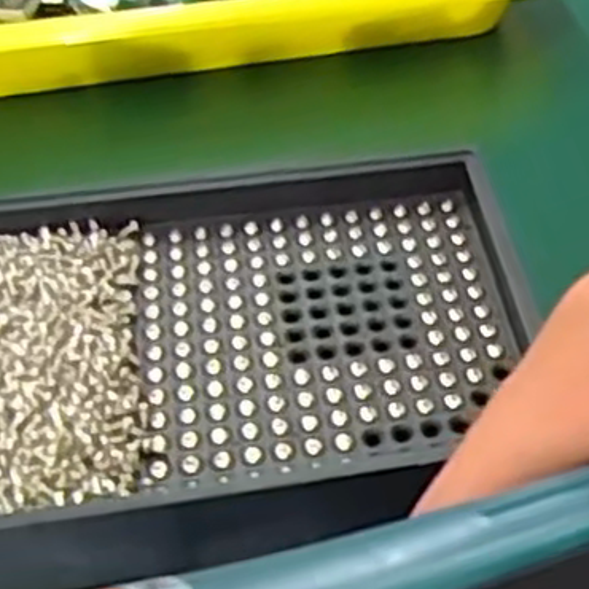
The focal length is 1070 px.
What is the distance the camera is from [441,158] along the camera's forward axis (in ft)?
0.842

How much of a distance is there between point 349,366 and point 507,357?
34mm

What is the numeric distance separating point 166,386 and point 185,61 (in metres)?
0.126

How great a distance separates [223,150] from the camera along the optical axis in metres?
0.314

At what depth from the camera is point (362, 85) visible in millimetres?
325

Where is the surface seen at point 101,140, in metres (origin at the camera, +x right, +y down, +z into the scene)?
(-0.054, -0.044, 0.315)

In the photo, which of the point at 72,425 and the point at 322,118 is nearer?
the point at 72,425

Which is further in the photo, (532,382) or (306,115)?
(306,115)

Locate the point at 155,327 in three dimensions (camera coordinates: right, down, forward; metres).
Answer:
(-0.029, 0.007, 0.236)

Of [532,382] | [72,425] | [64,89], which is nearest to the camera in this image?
[532,382]

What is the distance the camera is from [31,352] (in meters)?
0.229

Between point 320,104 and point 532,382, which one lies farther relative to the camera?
point 320,104

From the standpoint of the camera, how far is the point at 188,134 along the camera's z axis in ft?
1.034

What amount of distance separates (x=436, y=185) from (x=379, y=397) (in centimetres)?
6.5

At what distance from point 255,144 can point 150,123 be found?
0.030 meters

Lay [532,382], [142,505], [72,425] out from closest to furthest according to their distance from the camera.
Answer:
[532,382] → [142,505] → [72,425]

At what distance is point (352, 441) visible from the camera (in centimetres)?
21.3

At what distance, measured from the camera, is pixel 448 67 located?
329 millimetres

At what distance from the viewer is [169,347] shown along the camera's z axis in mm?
232

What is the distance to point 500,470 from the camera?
15.2 cm

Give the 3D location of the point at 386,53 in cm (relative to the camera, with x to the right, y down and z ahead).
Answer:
(2.8, -7.4, 32.8)

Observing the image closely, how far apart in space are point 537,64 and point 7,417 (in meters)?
0.198
